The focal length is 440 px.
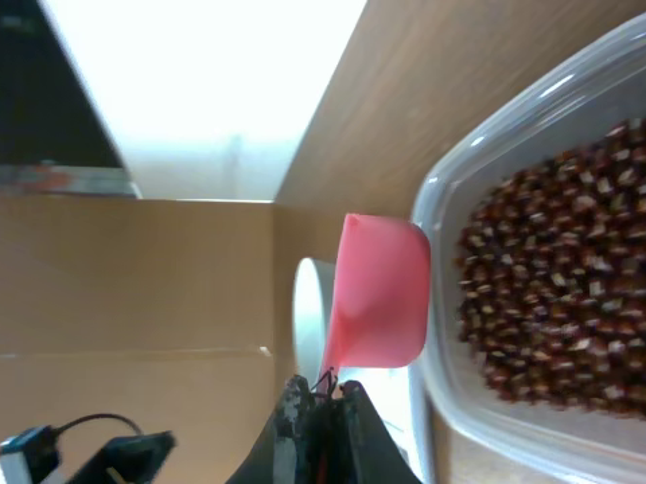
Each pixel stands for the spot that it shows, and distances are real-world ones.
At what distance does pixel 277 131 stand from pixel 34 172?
786 millimetres

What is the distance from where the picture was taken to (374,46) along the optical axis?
484mm

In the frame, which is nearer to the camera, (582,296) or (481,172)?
(582,296)

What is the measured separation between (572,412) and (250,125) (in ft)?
2.479

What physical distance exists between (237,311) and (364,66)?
0.826m

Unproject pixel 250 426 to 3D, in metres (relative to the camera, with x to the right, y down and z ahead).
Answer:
(-0.186, 0.480, 1.134)

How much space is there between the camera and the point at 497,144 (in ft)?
0.525

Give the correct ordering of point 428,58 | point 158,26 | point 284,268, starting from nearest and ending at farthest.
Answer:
point 428,58
point 158,26
point 284,268

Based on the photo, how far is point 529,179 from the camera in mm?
170

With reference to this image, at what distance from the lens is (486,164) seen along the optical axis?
17.5 centimetres

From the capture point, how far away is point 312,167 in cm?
78.0

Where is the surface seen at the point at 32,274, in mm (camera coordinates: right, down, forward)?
(-725, 83, 1104)

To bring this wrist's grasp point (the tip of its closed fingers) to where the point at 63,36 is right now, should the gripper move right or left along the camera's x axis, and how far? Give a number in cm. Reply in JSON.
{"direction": "left", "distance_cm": 33.6}

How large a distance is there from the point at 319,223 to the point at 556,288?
1.896 feet

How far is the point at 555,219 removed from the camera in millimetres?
159

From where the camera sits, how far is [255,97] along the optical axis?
720 mm

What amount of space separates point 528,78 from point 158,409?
3.695 feet

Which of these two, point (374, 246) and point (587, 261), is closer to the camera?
point (374, 246)

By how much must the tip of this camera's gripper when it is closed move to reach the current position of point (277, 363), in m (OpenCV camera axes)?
(-0.117, 0.280, 1.036)

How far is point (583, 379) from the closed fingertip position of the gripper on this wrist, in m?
0.102

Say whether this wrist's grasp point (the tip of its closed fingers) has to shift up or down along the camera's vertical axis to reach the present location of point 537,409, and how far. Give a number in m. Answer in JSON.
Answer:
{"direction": "down", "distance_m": 0.027}

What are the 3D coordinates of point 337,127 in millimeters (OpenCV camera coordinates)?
(21, -167, 634)

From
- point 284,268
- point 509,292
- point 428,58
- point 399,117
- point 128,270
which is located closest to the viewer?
point 509,292

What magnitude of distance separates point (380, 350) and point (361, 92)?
47.3cm

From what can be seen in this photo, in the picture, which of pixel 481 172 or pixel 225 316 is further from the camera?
pixel 225 316

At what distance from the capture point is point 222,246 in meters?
1.215

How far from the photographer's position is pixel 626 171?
0.442 feet
